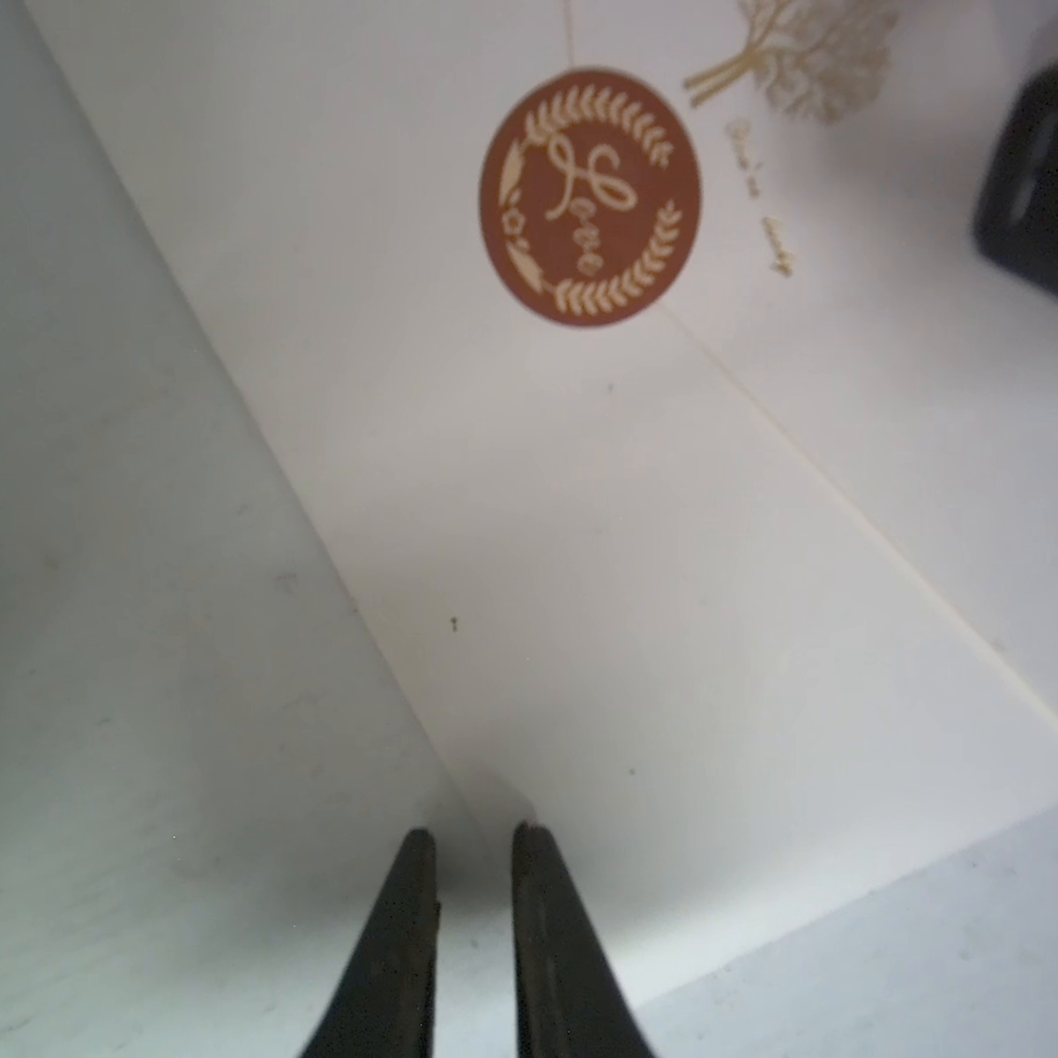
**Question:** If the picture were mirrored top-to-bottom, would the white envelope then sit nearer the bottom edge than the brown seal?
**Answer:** no

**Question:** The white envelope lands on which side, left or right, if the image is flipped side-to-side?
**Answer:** left

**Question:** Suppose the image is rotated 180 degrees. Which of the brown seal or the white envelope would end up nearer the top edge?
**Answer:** the white envelope

